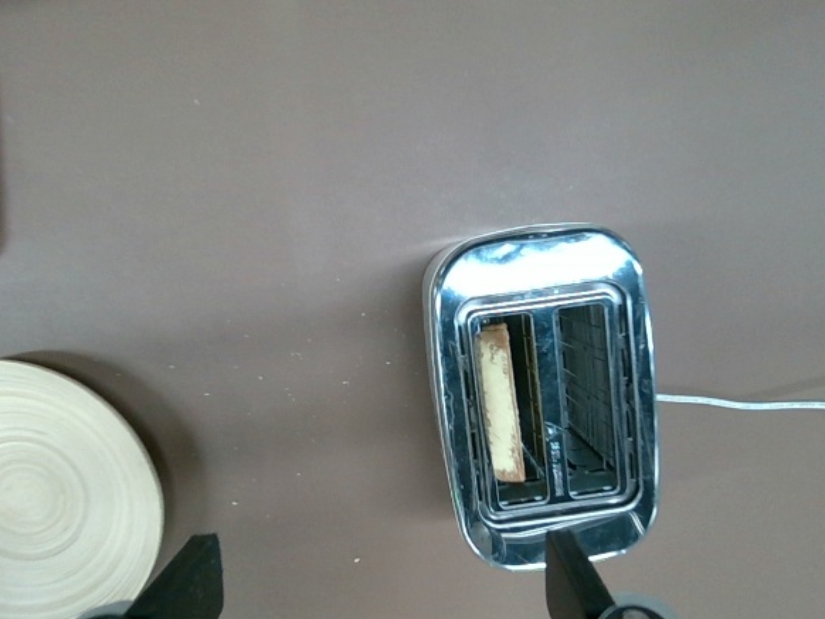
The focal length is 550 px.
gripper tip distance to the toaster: 251 mm
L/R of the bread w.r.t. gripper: right
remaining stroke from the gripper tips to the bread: 232 mm
